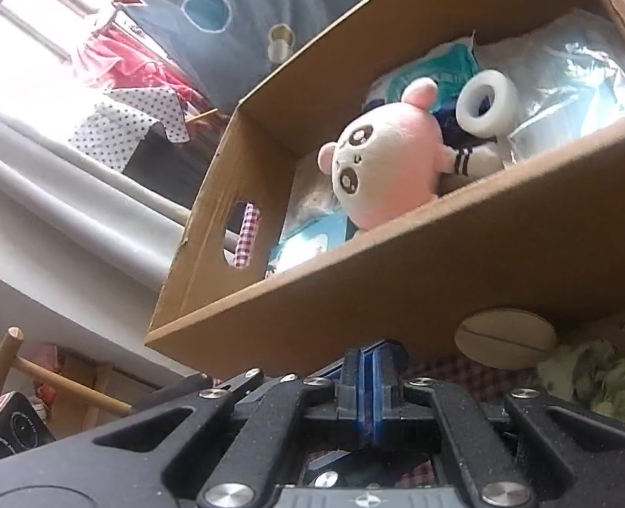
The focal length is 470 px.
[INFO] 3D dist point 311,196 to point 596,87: 0.270 m
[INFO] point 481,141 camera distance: 0.304 m
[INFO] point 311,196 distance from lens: 0.439 m
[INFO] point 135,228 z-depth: 1.254 m
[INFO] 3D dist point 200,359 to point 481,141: 0.251 m
